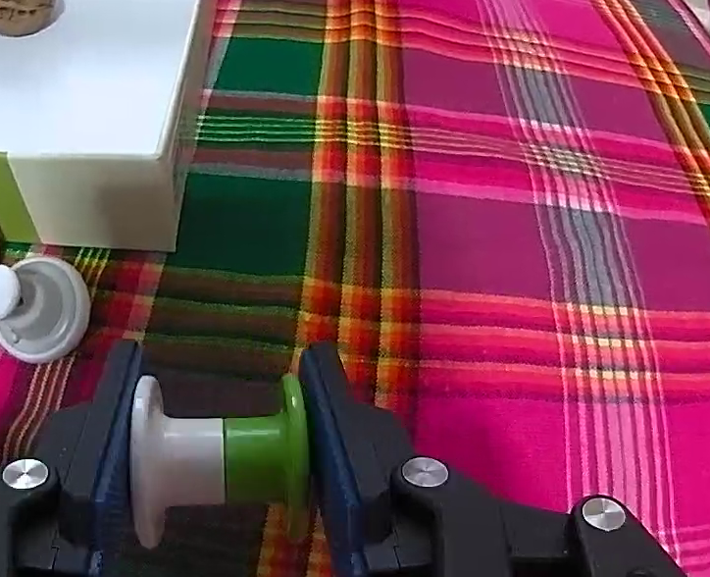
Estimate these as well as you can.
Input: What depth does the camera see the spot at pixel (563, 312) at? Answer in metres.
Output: ~0.161 m
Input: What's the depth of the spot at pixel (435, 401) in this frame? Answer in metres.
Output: ~0.142 m
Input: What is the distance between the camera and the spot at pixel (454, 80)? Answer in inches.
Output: ~8.4 in
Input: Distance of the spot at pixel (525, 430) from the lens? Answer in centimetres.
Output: ~14.0 cm
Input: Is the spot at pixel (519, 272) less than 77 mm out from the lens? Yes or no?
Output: no
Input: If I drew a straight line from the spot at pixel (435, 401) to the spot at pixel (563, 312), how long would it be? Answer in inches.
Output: ~1.8 in
